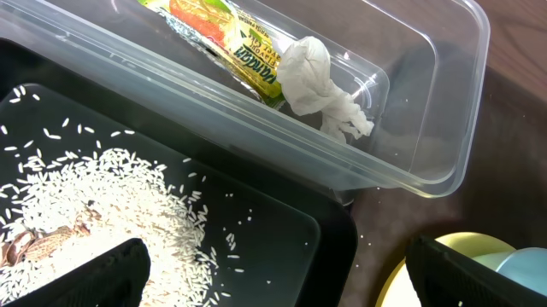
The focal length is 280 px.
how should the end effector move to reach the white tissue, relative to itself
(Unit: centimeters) right 2.6, up 2.5 and forward 12.1
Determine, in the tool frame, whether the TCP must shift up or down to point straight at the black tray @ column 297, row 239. down
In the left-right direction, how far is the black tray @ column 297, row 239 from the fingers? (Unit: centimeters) right 1.7
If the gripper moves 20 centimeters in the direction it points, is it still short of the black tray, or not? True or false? False.
